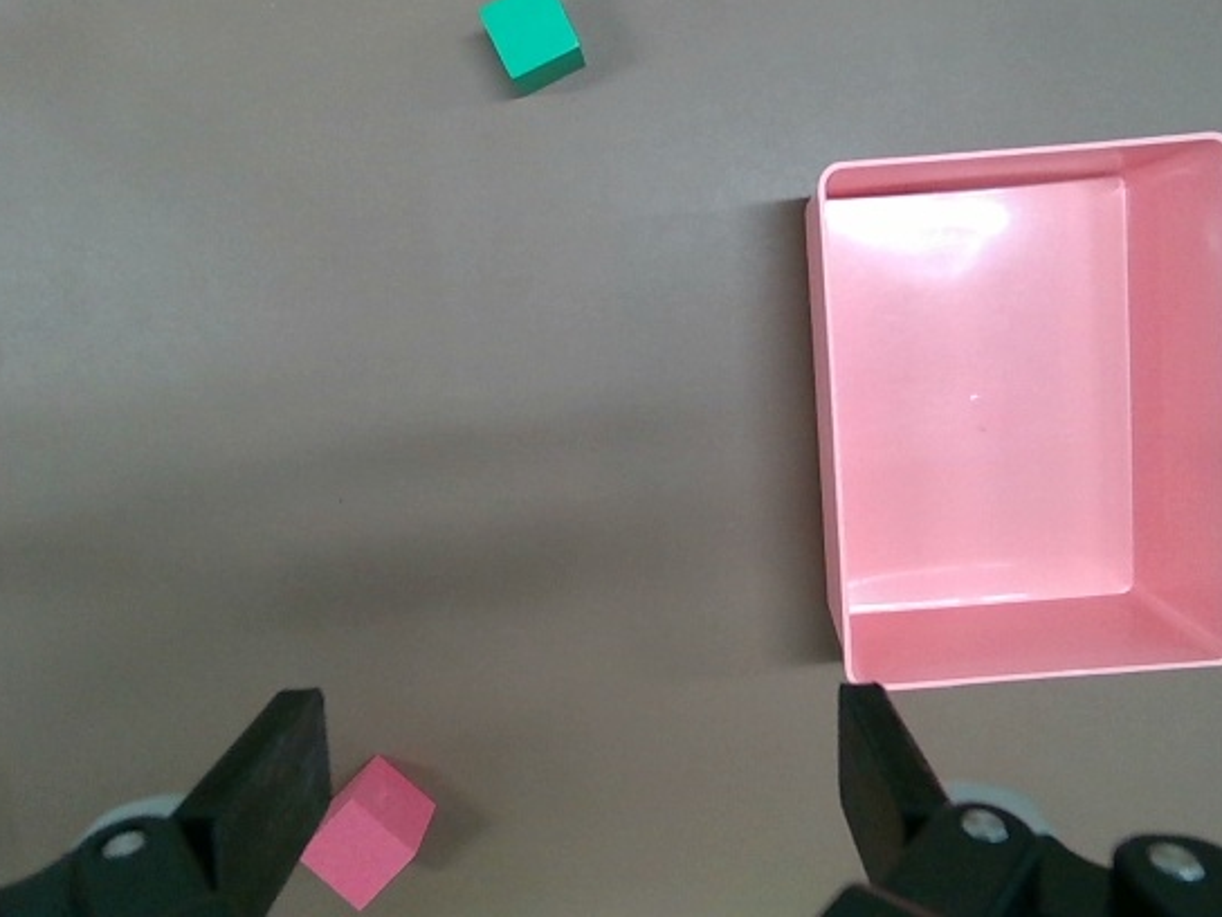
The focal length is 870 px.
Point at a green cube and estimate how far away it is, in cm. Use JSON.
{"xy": [533, 34], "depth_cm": 54.7}
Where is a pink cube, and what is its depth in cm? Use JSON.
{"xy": [369, 837], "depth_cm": 59.0}
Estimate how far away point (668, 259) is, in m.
0.610
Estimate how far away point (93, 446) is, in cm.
62.6
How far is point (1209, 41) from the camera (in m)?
0.586
